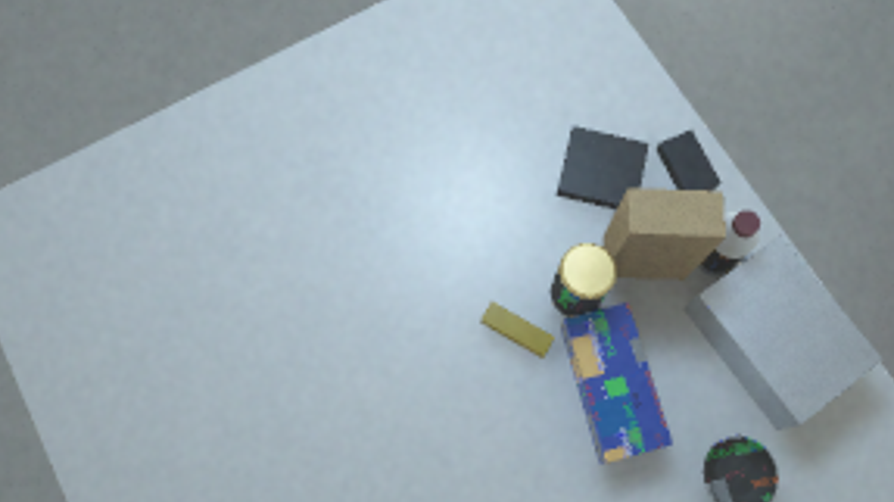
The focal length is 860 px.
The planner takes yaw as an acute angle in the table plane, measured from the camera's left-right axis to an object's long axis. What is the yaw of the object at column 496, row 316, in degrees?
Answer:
31
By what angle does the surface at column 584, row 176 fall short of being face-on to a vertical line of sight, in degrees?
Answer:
1
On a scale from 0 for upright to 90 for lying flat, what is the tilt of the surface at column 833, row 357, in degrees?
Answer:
90
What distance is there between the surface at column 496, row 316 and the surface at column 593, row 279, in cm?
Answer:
15
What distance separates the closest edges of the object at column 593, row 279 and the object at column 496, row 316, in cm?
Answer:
3
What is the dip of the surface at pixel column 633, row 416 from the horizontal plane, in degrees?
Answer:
0
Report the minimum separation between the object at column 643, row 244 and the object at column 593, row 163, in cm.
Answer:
3
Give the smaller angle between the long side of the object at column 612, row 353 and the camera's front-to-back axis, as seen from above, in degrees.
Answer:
10
